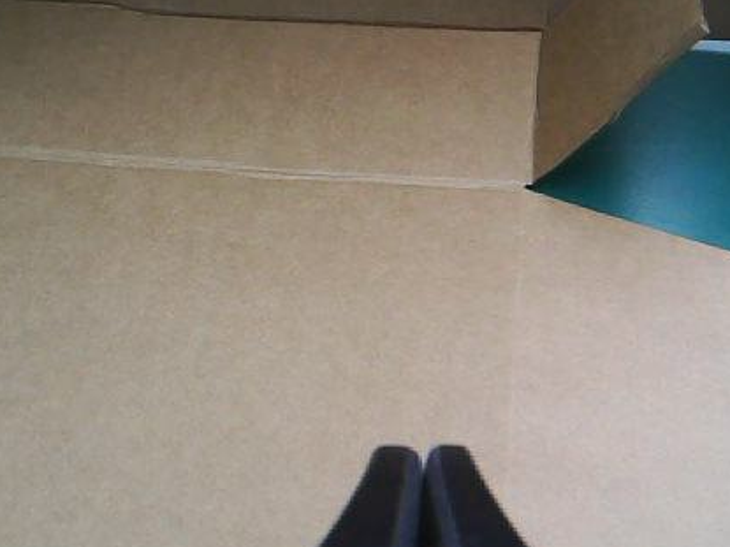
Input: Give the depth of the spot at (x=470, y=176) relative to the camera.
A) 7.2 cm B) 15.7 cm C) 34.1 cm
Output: C)
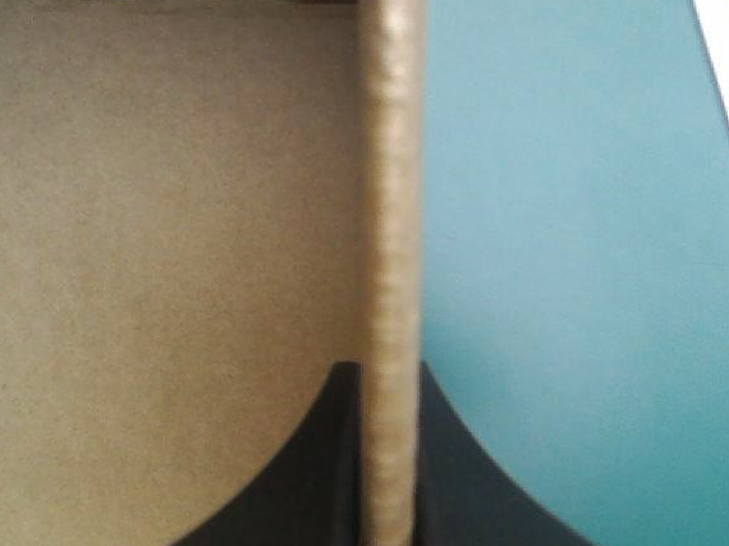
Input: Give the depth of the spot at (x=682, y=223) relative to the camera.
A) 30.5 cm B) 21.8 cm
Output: B)
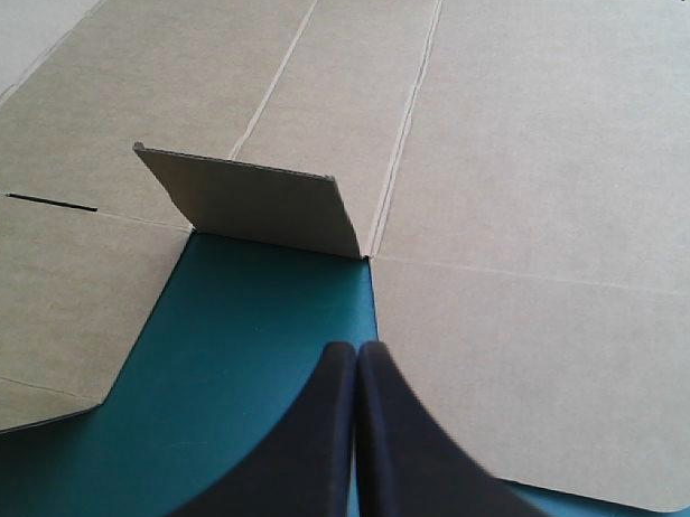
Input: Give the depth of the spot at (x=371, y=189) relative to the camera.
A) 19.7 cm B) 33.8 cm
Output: B)
